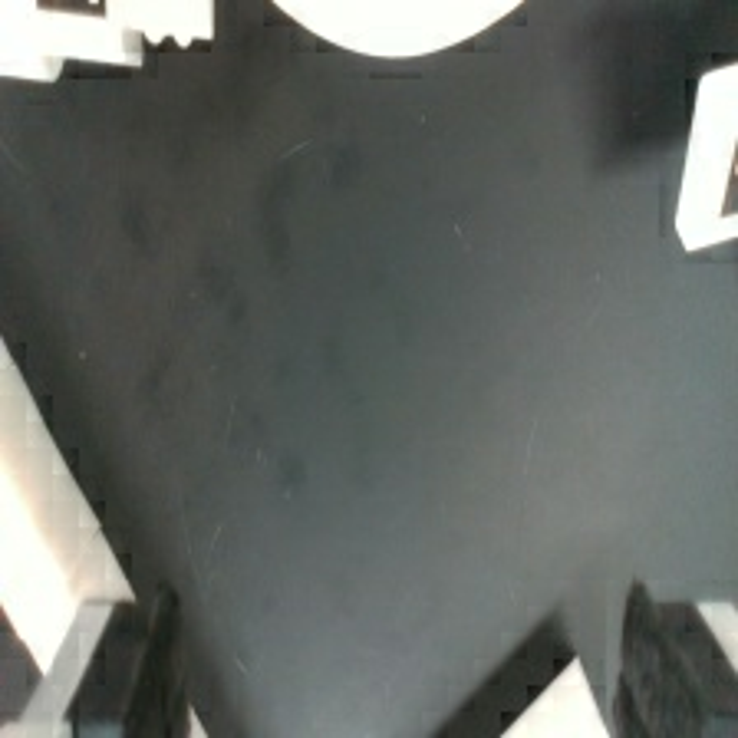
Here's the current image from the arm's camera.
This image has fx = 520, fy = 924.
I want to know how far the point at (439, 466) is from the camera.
Approx. 21.9 centimetres.
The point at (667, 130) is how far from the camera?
Approx. 20.0 centimetres.
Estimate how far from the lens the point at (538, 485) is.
Approx. 21.9 centimetres.
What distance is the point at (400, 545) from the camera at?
Approx. 22.4 centimetres.
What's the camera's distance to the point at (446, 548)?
Approx. 22.4 centimetres.
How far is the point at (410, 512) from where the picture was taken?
Approx. 22.1 centimetres.
